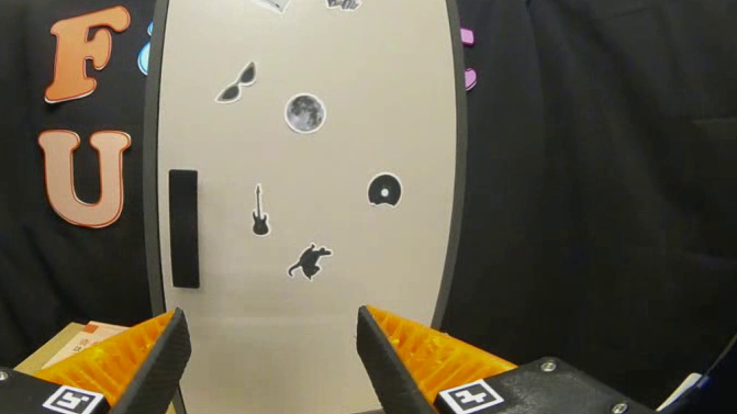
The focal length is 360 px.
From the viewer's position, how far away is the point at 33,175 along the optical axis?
0.67 metres

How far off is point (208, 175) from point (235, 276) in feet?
0.42

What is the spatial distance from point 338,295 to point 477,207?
0.82m

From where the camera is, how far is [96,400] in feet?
0.20

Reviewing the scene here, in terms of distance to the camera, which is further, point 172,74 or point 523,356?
point 523,356

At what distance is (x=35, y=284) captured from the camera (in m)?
0.70

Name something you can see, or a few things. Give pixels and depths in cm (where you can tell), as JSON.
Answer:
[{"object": "tall pale shoe cabinet", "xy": [306, 171], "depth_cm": 36.4}, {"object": "cardboard box", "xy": [84, 339]}, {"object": "black vertical handle", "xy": [183, 227], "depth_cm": 30.6}]

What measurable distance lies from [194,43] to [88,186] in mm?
714

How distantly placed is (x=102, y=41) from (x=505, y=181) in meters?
1.29

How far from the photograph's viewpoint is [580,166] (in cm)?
98.5

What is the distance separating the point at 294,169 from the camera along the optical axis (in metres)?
0.36

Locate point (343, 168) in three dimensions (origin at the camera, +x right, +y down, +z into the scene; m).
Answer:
(-0.026, -0.046, 0.377)

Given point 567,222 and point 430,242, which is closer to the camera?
point 430,242

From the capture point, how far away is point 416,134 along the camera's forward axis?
40.0cm

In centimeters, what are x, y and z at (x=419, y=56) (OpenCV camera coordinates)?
(6.8, -19.6, 38.7)

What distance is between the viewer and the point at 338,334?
0.42 m

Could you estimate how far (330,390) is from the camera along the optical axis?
1.457 ft

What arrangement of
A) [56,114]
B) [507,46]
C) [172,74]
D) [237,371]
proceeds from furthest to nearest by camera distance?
1. [507,46]
2. [56,114]
3. [237,371]
4. [172,74]
